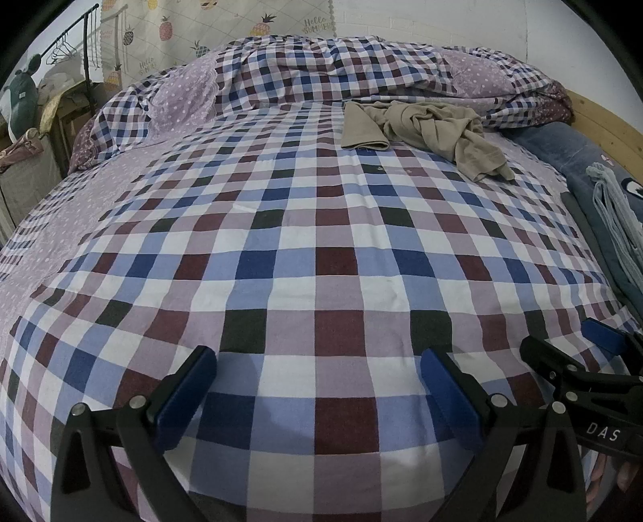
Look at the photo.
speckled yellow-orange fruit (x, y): Not in this picture
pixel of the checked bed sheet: (306, 249)
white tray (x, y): Not found
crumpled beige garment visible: Yes
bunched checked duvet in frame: Yes
